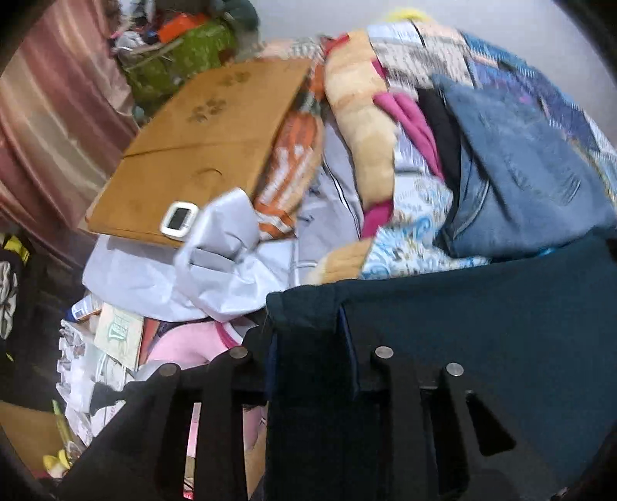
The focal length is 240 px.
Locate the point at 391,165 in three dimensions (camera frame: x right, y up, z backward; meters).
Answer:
(0.086, 0.088, -0.230)

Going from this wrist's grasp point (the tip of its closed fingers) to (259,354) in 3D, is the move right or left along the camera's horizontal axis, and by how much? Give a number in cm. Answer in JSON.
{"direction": "left", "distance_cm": 1.8}

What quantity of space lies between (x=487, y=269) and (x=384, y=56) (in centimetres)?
42.1

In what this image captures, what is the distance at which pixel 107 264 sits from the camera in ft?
1.122

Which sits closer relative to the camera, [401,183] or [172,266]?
[401,183]

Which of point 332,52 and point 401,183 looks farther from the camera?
point 332,52

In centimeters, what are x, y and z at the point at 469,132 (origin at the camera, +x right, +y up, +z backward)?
(17.2, 12.6, -19.0)

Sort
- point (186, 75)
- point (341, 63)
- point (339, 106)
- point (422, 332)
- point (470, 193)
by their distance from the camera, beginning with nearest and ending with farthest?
point (422, 332)
point (470, 193)
point (339, 106)
point (341, 63)
point (186, 75)

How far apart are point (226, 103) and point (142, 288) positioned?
0.357m

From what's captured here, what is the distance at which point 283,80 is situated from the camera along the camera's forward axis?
1.256 ft

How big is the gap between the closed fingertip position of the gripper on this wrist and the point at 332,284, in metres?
0.024

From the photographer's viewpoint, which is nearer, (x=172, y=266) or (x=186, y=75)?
(x=172, y=266)

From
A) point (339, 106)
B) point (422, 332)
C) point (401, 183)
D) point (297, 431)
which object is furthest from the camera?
point (339, 106)

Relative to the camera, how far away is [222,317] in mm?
221

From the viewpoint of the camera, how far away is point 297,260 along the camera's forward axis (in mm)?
241

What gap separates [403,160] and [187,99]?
47.5cm

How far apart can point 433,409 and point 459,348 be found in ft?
0.232

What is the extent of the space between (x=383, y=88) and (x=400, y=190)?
0.641 ft

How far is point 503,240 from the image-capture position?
14.6cm

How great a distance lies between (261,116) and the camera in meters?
0.326

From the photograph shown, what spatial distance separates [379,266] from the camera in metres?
0.153

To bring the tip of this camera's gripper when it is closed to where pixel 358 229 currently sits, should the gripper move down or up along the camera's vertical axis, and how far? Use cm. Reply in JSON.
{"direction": "up", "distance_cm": 5.5}

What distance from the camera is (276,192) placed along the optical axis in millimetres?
306

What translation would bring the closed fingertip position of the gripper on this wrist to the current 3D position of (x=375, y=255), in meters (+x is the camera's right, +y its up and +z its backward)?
(0.045, 0.030, -0.027)

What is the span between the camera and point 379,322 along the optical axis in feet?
0.368

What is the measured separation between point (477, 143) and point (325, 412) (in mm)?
268

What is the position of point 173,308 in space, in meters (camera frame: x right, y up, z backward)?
(-0.193, -0.085, -0.290)
